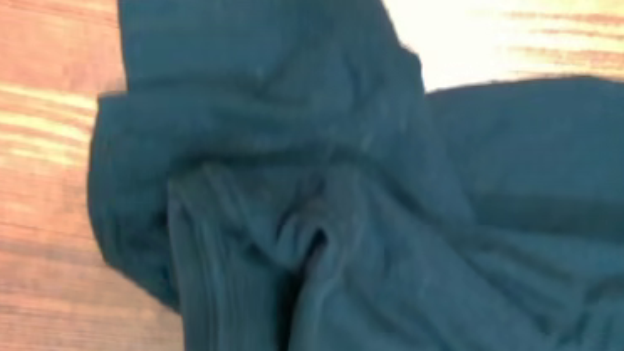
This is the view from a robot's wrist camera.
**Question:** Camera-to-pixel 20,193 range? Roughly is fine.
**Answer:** Pixel 20,193 sits about 27 centimeters away.

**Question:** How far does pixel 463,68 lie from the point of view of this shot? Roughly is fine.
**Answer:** 29 centimeters or so.

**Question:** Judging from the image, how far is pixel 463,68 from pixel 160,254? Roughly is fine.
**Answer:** My estimate is 18 centimeters.

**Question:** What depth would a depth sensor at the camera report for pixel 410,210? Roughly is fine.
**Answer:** 28 centimeters from the camera.

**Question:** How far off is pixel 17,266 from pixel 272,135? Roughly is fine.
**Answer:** Somewhere around 13 centimeters.

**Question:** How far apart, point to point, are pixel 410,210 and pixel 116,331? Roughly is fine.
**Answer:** Somewhere around 15 centimeters.

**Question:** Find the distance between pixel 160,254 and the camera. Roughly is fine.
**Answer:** It's 27 centimeters away.

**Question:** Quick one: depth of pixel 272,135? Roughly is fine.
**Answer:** 28 centimeters from the camera.

